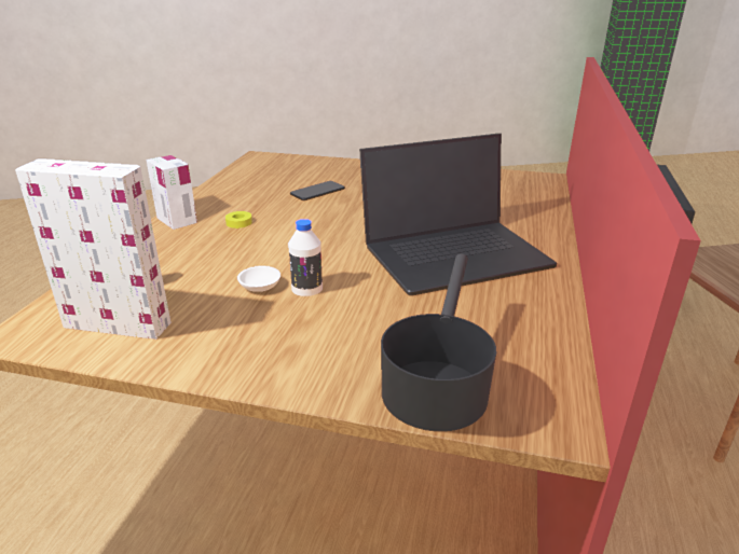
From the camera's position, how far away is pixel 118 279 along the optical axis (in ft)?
3.240

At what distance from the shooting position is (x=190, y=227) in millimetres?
1467

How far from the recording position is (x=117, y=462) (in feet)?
5.325

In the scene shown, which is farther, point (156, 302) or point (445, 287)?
point (445, 287)

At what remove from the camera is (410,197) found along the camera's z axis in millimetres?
1364

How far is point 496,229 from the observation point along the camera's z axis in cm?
143.6

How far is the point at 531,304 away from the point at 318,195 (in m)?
0.740

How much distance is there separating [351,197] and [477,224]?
38.9cm

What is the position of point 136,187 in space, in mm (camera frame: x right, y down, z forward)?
(-374, -145, 932)

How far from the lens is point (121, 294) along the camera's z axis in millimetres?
1002

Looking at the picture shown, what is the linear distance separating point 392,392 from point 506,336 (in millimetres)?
300

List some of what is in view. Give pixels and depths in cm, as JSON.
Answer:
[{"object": "laptop", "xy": [441, 213], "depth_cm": 140.6}, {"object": "box", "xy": [97, 246], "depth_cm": 96.2}, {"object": "phone", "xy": [317, 190], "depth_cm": 168.2}]

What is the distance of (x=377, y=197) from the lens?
4.378 feet

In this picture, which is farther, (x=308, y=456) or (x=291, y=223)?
(x=308, y=456)

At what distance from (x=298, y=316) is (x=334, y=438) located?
0.731 meters

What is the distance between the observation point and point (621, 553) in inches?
54.85

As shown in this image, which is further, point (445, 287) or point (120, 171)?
point (445, 287)

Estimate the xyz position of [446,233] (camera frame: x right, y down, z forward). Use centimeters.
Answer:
(18.4, -10.5, 141.3)
